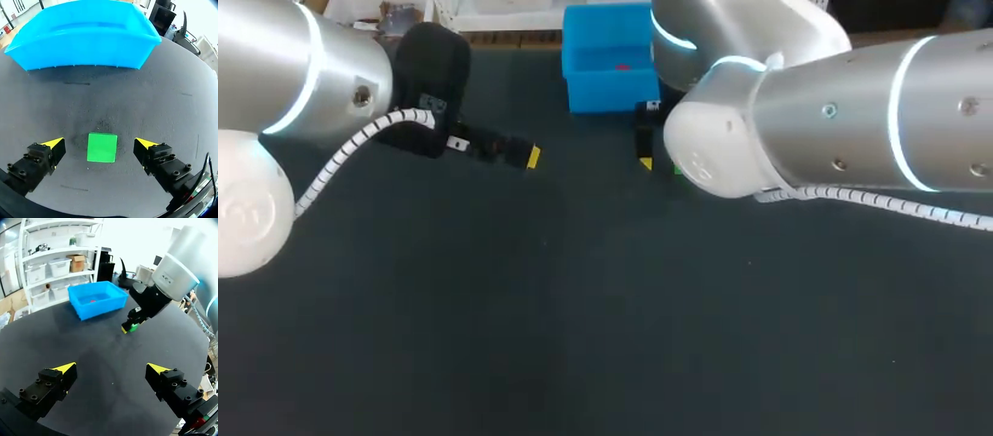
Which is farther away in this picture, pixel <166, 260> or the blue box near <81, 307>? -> the blue box near <81, 307>
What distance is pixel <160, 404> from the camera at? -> ~180 mm
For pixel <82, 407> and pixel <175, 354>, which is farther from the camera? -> pixel <175, 354>
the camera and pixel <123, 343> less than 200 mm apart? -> no
